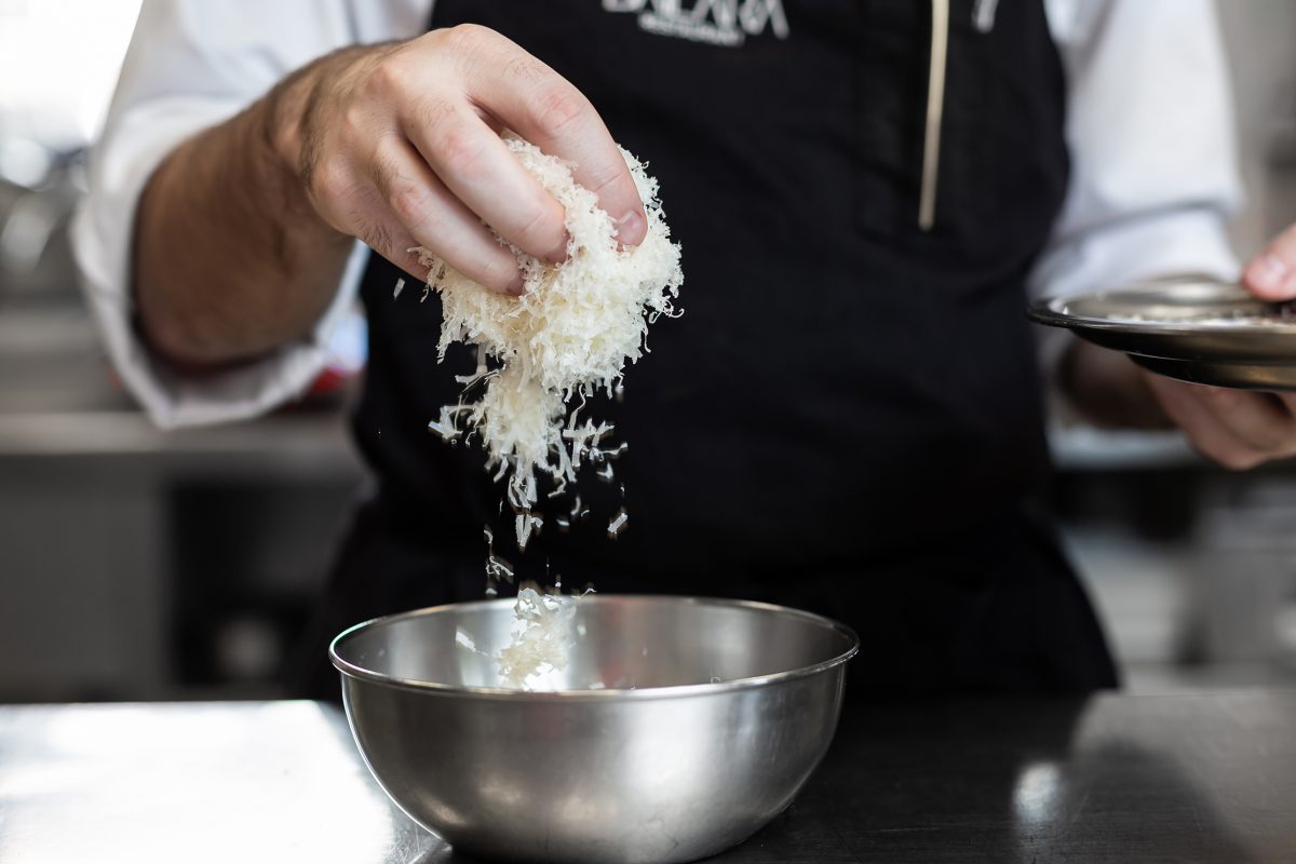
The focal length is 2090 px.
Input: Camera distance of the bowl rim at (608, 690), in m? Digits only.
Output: 0.760
